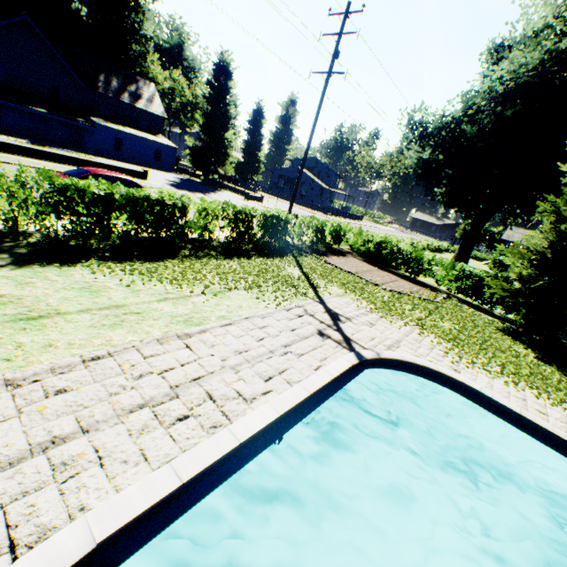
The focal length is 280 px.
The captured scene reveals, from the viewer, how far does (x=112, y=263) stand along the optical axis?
751 cm

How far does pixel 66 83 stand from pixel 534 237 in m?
46.4

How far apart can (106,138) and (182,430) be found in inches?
1594

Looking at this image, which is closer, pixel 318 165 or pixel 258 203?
pixel 258 203

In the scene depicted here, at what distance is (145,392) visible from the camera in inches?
160

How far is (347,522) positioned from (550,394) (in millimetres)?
6454

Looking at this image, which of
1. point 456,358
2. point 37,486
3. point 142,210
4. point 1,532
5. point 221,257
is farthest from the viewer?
point 221,257

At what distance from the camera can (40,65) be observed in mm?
30641

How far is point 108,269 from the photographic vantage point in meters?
7.28

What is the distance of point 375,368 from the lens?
7.21 meters

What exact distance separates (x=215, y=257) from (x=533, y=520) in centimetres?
1118

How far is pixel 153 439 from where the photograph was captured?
3.47 metres

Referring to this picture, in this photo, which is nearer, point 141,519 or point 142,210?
point 141,519

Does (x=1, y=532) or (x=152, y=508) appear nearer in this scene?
(x=1, y=532)

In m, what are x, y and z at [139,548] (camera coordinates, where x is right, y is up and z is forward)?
(-1.56, -2.88, 3.07)

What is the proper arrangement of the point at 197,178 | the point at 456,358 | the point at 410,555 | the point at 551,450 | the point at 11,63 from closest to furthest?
the point at 410,555
the point at 551,450
the point at 456,358
the point at 11,63
the point at 197,178

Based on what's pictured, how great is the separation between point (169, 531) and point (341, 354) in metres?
4.42

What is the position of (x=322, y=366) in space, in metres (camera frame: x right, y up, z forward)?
(0.81, -1.74, 5.96)

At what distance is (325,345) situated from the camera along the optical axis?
22.5ft

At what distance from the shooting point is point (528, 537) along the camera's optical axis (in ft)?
21.5

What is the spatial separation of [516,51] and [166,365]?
2987cm

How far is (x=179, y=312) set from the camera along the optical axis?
6.36 meters

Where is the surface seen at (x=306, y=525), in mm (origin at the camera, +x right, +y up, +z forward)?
(466, -4995, 5844)
